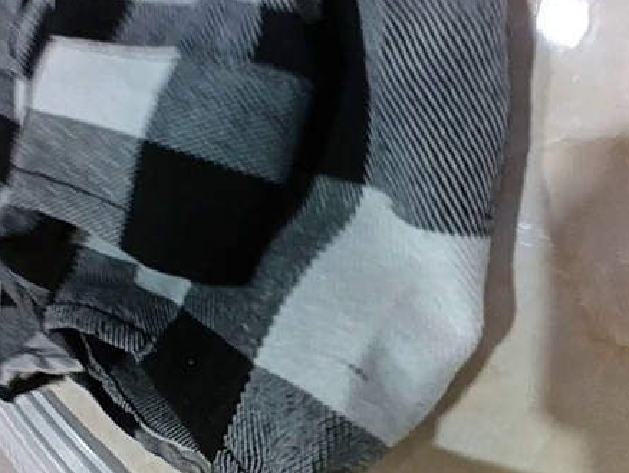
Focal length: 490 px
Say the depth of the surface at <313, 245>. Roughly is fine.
0.09 meters from the camera.
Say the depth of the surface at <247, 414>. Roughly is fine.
0.09 meters from the camera.
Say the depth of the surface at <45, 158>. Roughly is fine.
0.10 meters from the camera.
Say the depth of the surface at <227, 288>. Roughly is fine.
0.10 meters from the camera.
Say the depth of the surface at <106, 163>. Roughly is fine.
0.10 meters from the camera.
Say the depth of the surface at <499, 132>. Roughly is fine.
0.07 meters from the camera.
